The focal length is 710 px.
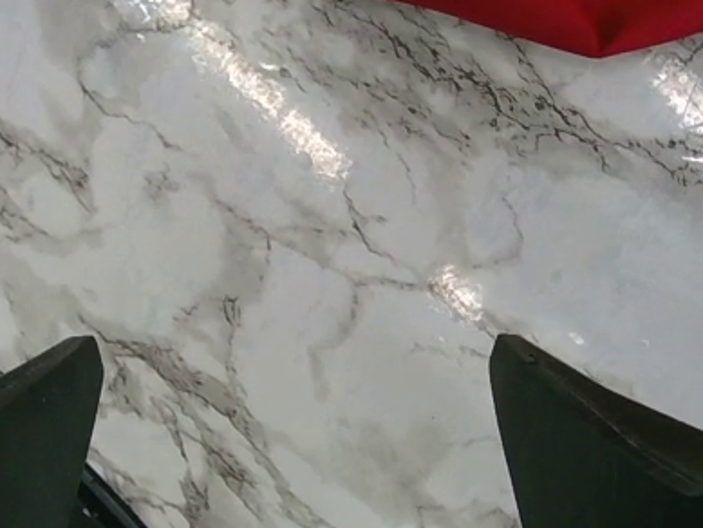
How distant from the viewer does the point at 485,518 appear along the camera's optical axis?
0.966ft

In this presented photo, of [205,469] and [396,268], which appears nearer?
[396,268]

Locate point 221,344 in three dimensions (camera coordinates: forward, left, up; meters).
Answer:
(0.309, 0.057, -0.035)

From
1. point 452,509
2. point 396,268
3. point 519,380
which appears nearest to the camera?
point 519,380

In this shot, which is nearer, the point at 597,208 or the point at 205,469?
the point at 597,208

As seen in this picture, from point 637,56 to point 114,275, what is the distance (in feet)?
0.75

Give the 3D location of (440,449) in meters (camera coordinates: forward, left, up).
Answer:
(0.292, -0.036, -0.076)

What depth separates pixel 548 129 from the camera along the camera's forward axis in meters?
0.25

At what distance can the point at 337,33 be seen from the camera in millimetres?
261

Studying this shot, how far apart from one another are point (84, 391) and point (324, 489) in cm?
19.5

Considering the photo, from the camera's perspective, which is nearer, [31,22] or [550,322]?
[550,322]

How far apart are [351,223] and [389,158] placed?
30 millimetres

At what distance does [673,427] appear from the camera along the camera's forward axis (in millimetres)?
96

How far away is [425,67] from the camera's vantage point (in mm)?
255

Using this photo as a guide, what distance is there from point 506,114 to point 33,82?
0.663 feet

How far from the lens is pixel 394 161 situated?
26.7cm

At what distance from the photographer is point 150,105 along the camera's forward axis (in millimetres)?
289

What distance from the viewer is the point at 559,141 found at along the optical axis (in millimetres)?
249

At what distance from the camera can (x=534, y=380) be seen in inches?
4.74

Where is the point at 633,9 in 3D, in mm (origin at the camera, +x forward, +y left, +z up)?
(220, -86, 78)

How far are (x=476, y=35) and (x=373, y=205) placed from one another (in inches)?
2.82

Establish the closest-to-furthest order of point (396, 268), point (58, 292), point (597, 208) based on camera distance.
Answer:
point (597, 208) → point (396, 268) → point (58, 292)

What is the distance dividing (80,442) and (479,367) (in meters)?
0.18
